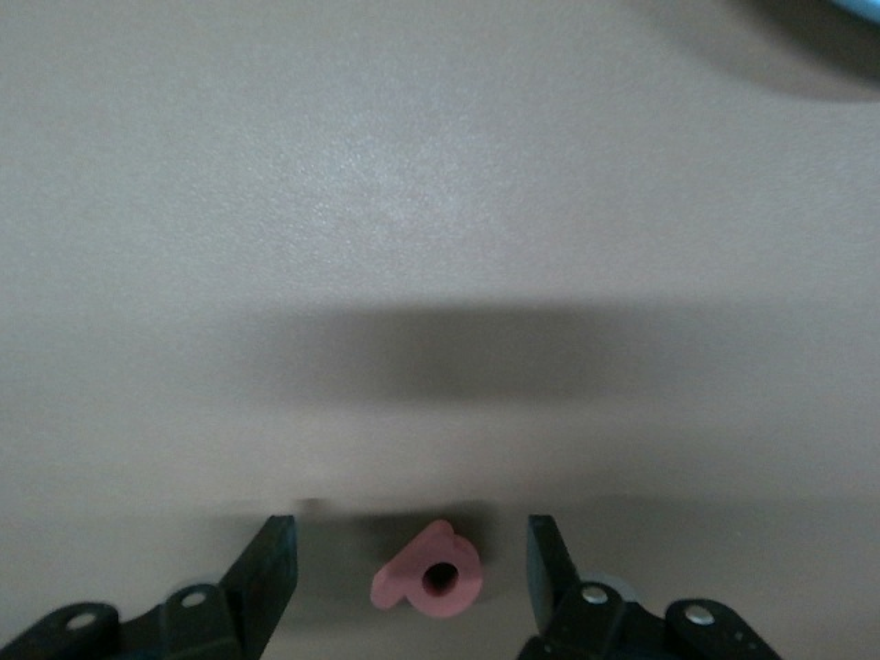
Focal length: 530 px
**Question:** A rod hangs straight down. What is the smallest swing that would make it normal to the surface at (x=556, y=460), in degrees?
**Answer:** 0°

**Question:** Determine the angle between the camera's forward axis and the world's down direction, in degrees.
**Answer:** 6°

